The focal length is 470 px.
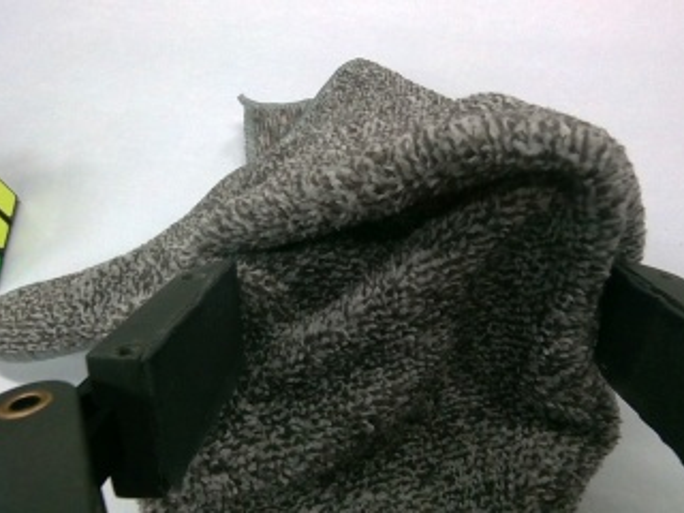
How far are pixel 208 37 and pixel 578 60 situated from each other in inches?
8.67

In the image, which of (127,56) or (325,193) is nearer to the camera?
(325,193)

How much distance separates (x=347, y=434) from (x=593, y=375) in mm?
50

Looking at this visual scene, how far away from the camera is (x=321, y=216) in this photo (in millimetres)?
87

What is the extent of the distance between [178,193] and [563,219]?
0.18m

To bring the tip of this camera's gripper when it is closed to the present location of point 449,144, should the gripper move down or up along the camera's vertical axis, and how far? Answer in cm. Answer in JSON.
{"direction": "up", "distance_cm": 2.5}

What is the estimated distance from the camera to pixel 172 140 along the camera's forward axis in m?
0.24

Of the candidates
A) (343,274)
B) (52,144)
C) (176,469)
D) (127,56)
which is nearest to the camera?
(176,469)

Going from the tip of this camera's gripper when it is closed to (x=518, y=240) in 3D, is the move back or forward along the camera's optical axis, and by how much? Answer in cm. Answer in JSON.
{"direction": "back", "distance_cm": 2.9}

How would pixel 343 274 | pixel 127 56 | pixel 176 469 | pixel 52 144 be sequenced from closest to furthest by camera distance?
pixel 176 469
pixel 343 274
pixel 52 144
pixel 127 56

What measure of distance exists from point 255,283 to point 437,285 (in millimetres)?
36

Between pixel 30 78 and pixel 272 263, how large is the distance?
29.5cm

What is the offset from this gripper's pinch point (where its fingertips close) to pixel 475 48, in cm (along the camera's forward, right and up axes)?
(13.5, 5.4, 12.0)

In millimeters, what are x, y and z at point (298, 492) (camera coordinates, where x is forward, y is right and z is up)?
(97, -9, -49)

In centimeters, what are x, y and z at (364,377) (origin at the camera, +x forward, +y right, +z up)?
(9.2, 0.5, -2.4)

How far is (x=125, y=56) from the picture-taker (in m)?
0.30

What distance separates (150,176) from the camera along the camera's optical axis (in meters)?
0.22

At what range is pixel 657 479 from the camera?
0.374 ft

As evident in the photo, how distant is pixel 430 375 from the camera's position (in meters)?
0.09

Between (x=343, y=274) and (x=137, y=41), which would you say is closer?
(x=343, y=274)

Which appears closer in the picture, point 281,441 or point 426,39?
point 281,441

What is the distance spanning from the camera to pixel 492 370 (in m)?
0.09

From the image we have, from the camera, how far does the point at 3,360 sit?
167 millimetres

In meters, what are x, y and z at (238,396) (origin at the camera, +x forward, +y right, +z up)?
(0.097, -0.021, -0.029)

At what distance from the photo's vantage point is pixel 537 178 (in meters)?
0.08

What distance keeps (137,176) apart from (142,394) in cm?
18.5

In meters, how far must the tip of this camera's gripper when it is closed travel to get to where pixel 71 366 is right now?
0.13
